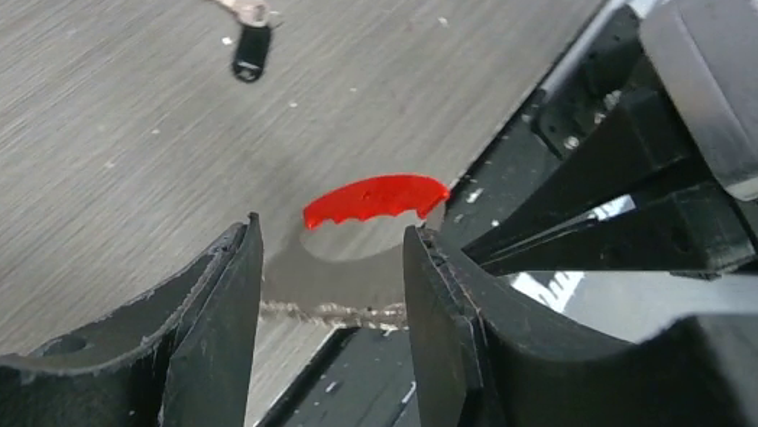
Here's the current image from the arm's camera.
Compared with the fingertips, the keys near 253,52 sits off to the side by 2.3 inches to the left.
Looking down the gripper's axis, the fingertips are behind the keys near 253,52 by 8.9 inches.
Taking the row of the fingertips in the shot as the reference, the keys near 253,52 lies above it.
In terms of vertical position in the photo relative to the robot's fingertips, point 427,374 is further down.
